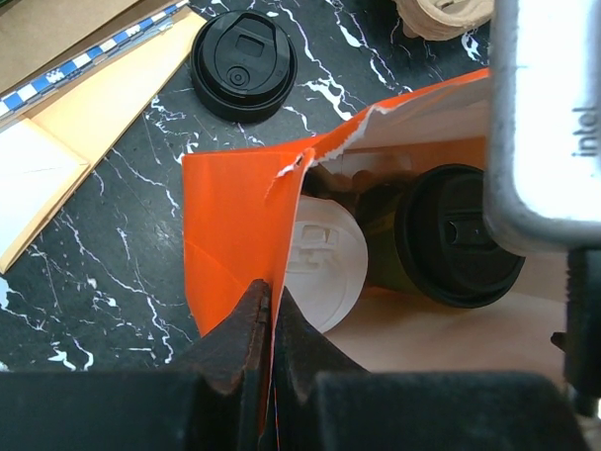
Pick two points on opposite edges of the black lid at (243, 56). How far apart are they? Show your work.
Actual span ≈ 8.6 cm
Edge pixels: (243, 11), (243, 122)
Span in the image = 122 − 11 = 111 px
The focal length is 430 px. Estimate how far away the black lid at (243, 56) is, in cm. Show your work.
Depth = focal length × actual span ÷ span in the image = 430 × 8.6 ÷ 111 = 33.3 cm
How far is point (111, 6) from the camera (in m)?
0.310
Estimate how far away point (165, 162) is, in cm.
35.9
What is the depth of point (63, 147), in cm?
33.7
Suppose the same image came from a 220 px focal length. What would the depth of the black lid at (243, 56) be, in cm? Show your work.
Depth = focal length × actual span ÷ span in the image = 220 × 8.6 ÷ 111 = 17.0 cm
